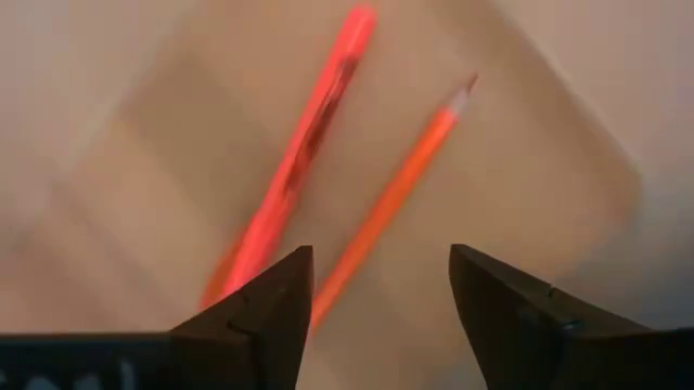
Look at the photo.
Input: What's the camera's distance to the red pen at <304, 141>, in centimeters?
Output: 12.7 centimeters
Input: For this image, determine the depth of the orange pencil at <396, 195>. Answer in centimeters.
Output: 13.1 centimeters
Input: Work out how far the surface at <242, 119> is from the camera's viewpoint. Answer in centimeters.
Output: 12.7 centimeters
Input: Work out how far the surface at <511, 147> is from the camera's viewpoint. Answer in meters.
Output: 0.127 meters
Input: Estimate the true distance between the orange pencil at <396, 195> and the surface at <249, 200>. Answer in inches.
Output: 2.2 inches
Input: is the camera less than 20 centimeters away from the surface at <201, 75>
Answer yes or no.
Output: Yes
